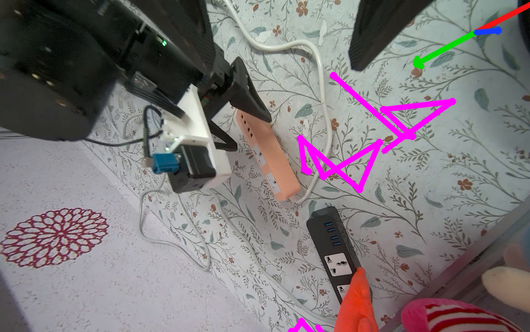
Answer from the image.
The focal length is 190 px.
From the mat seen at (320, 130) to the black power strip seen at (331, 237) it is 157 mm.
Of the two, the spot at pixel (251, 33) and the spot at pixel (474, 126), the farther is the spot at pixel (251, 33).
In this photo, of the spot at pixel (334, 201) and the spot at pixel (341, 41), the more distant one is the spot at pixel (334, 201).
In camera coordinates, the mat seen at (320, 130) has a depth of 291 mm.
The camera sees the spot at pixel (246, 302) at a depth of 443 mm.
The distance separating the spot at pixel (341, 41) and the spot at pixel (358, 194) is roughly 207 mm.
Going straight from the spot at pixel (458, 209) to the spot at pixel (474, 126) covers 98 mm.
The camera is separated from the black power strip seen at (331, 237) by 290 mm.
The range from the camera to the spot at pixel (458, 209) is 240 mm.
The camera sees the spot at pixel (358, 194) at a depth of 288 mm.
